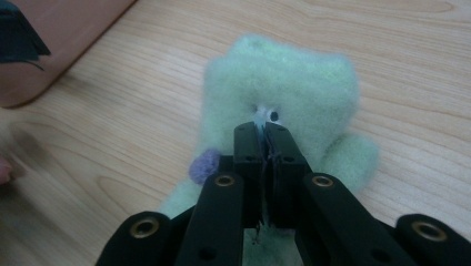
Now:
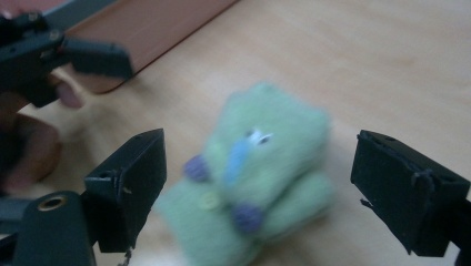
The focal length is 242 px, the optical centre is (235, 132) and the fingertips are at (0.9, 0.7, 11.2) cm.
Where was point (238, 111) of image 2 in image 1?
[229, 80]
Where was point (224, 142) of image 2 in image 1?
[227, 126]
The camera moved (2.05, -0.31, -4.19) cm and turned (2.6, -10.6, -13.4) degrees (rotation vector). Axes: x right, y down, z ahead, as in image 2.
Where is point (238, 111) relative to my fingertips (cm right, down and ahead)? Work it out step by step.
In image 1: (229, 80)
Lens distortion: small
Corrected for the turn = (229, 80) rotated by (-2.6, 10.6, 13.4) degrees = (285, 96)
Disparity in x = 285 − 238 = 47 px
Pixels from centre = 285 − 235 = 50 px
Depth = (focal length × move right − pixels from centre × move ahead) ÷ disparity = (242 × 2.05 − 50 × (-4.19)) ÷ 47 = (496.1 − (-209.5)) ÷ 47 = 705.6 ÷ 47 = 15.0 cm
Right of the camera = (x − centre x) × depth ÷ focal length = (238 − 235) × 15.0 ÷ 242 = 0.2 cm
Down from the camera = (y − centre y) × depth ÷ focal length = (111 − 132) × 15.0 ÷ 242 = -1.3 cm
From the fingertips = (right, down, depth) − fingertips = (0.2, -1.3, 15.0) − (0.9, 0.7, 11.2) = (-0.7, -2.0, 3.8) cm
Between the fingers? no
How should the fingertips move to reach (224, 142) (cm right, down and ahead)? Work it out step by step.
In image 1: (227, 126)
Lens distortion: small
Corrected for the turn = (227, 126) rotated by (-2.6, 10.6, 13.4) degrees = (272, 140)
Disparity in x = 272 − 224 = 48 px
Pixels from centre = 272 − 235 = 37 px
Depth = (focal length × move right − pixels from centre × move ahead) ÷ disparity = (242 × 2.05 − 37 × (-4.19)) ÷ 48 = (496.1 − (-155.03)) ÷ 48 = 651.13 ÷ 48 = 13.6 cm
Right of the camera = (x − centre x) × depth ÷ focal length = (224 − 235) × 13.6 ÷ 242 = -0.6 cm
Down from the camera = (y − centre y) × depth ÷ focal length = (142 − 132) × 13.6 ÷ 242 = 0.6 cm
From the fingertips = (right, down, depth) − fingertips = (-0.6, 0.6, 13.6) − (0.9, 0.7, 11.2) = (-1.5, -0.1, 2.4) cm
Between the fingers? no
